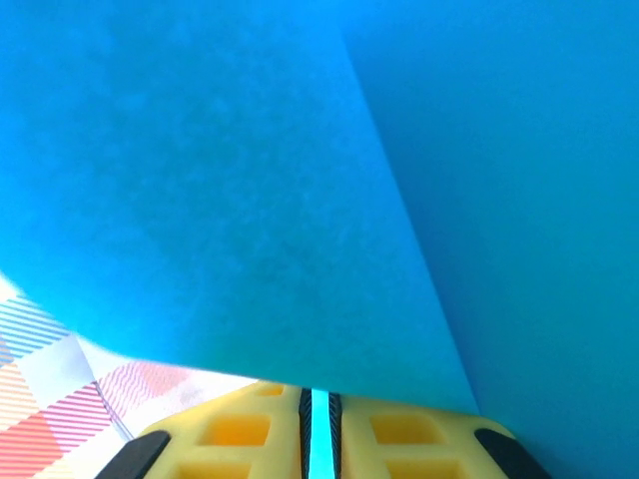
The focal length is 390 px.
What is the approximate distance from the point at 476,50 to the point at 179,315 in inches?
2.10

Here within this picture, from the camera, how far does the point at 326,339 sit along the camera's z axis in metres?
0.06

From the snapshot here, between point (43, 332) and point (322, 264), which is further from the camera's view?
point (43, 332)

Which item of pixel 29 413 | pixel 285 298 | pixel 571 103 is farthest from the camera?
pixel 29 413

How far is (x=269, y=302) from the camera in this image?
0.06m

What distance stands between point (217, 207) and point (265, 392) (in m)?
0.04

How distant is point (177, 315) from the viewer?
60mm

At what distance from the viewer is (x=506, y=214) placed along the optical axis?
0.05m

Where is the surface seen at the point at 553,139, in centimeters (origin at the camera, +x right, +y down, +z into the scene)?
(2.5, -1.1, 4.0)

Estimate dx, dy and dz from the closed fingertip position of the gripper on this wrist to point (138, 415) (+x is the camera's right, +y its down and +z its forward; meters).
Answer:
(-0.233, 0.194, 0.417)

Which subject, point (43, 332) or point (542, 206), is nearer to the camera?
point (542, 206)

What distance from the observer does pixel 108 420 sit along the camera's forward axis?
2.106 feet

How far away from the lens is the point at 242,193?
5.2 cm

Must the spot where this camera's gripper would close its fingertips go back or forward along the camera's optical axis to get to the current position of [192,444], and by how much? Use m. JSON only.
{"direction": "back", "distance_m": 0.033}

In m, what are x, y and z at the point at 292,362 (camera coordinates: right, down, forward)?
(-0.004, 0.020, 0.064)

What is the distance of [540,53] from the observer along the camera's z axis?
3.9cm

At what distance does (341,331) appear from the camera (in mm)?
61

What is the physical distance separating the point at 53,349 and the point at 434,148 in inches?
27.54

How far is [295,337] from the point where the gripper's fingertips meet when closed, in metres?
0.04

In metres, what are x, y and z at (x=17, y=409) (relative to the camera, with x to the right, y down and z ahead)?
(-0.429, 0.244, 0.561)

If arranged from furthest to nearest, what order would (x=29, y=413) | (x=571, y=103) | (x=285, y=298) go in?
(x=29, y=413) > (x=285, y=298) > (x=571, y=103)

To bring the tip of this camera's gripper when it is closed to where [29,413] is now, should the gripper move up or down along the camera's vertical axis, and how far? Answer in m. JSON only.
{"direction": "down", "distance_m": 0.219}

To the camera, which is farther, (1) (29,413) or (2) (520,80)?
(1) (29,413)

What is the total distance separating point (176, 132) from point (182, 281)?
2.1 centimetres

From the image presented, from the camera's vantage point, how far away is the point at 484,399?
6.4cm

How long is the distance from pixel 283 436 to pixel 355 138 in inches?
1.84
